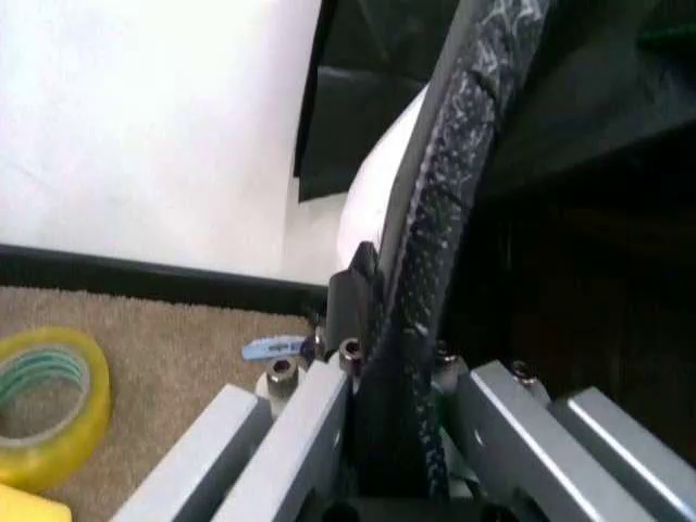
Operator: Please give distance of the spot at pixel x=47, y=494 from the spot at pixel x=300, y=233. [cm]
Robot: 34.0 centimeters.
Operator: which one is more distant the spot at pixel x=460, y=390 or the spot at pixel x=47, y=494
Robot: The spot at pixel x=47, y=494.
Operator: How much more distant than the spot at pixel x=520, y=471 is the spot at pixel x=86, y=58, in cm?
Robot: 24.8 centimeters.
Operator: Range to the spot at pixel x=300, y=233, in cm?
Robot: 49.6 centimeters.
Operator: If I'm looking through this camera, how far away is the spot at pixel x=583, y=480, in cm?
Robot: 6.2 centimeters.
Operator: What's the range from the camera to the spot at pixel x=135, y=467, in cm?
Robot: 38.3 centimeters.
Operator: In three-dimensional space, how far apart are the spot at pixel x=583, y=480 and the spot at pixel x=520, y=471, in cm?
Robot: 1.2 centimeters.
